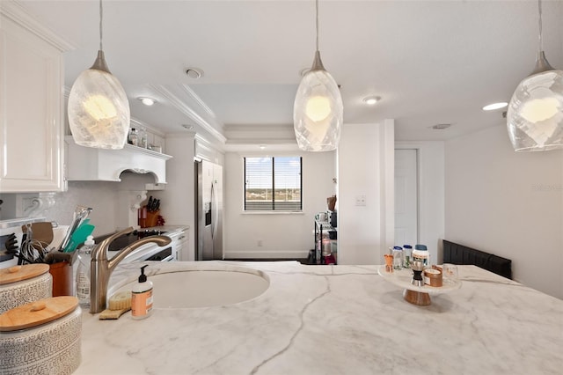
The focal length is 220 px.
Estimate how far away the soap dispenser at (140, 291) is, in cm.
77.2
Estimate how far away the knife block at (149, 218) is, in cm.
288.3
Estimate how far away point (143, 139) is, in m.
2.32
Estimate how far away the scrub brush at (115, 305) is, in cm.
80.2
